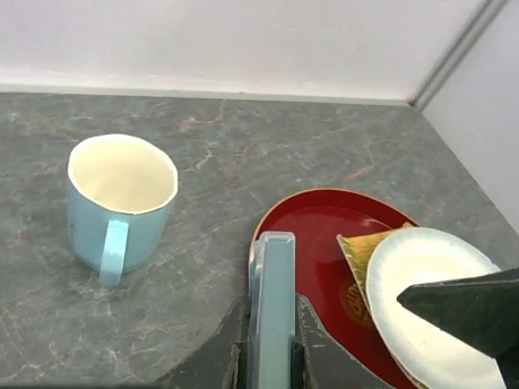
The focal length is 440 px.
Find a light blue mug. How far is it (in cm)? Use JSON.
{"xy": [120, 176], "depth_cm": 37.2}
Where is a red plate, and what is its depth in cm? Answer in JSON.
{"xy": [316, 214], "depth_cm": 56.2}
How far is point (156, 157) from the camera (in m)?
0.368
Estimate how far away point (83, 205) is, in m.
0.324
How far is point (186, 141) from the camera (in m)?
0.553
